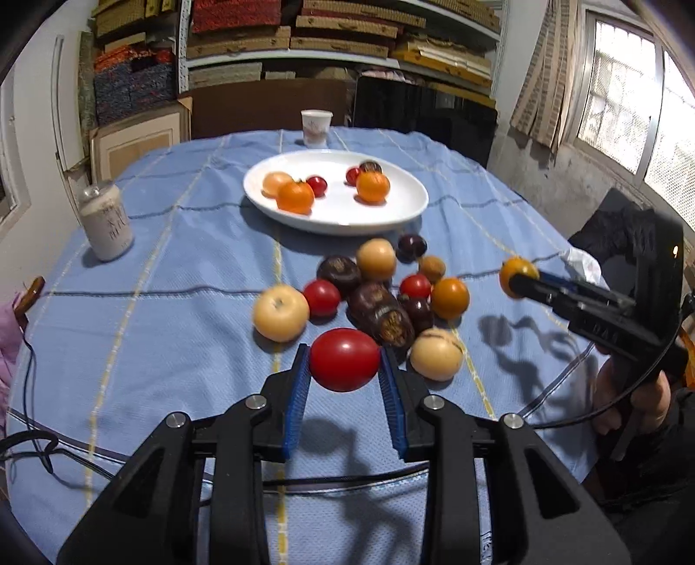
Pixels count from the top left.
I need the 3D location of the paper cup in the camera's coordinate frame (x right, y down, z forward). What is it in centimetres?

-6.4, -37.4, 51.7

